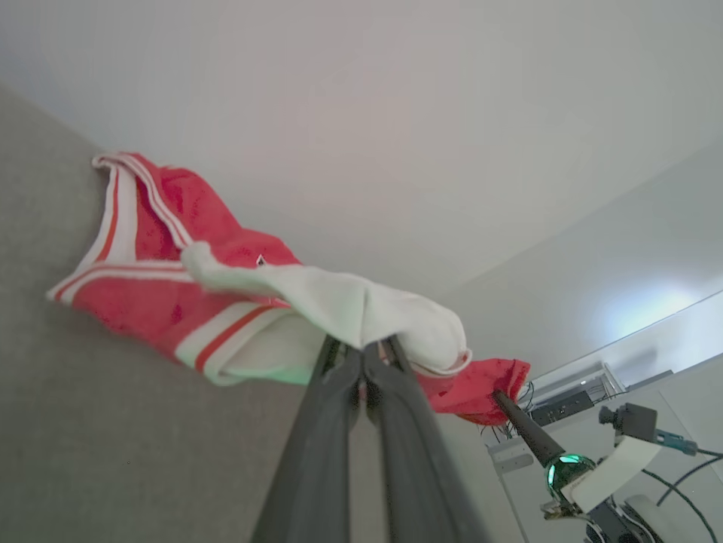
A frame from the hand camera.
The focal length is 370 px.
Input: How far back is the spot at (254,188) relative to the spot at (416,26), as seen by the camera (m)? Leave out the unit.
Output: 0.11
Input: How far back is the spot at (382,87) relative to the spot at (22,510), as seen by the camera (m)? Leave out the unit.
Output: 0.28
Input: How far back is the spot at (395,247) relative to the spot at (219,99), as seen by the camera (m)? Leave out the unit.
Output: 0.22
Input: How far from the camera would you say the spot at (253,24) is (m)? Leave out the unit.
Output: 0.34
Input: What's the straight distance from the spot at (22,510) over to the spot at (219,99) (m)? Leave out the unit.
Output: 0.37
